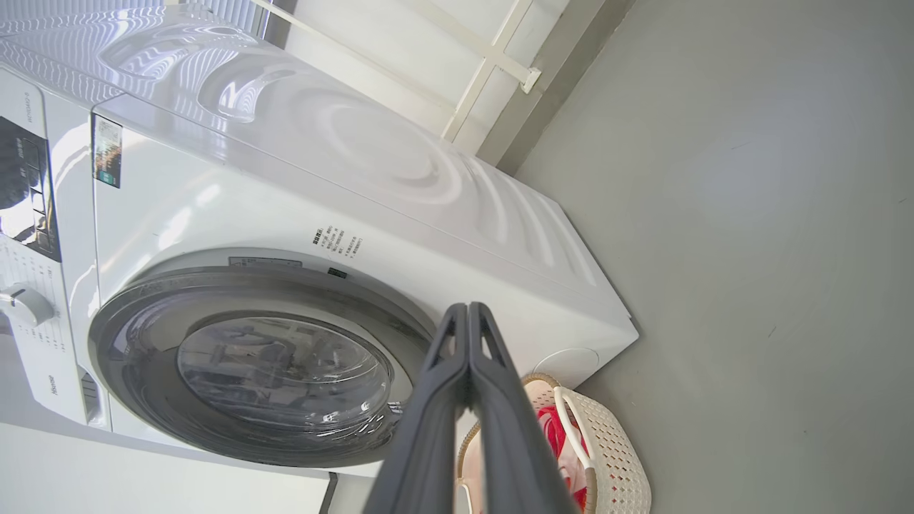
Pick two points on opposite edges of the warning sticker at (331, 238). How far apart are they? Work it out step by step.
Actual size ≈ 4.9 cm
Opposite edges: (316, 231), (358, 250)
Size in pixels = √((358 − 316)² + (250 − 231)²) = 46 px
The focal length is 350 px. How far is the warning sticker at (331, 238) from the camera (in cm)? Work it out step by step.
Depth = focal length × actual size / size in pixels = 350 × 4.9 / 46 = 37.3 cm
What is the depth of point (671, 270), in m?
0.569
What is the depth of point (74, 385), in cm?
48.4
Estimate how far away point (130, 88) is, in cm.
34.1
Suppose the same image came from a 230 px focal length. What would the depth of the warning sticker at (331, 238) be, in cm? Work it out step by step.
Depth = focal length × actual size / size in pixels = 230 × 4.9 / 46 = 24.5 cm
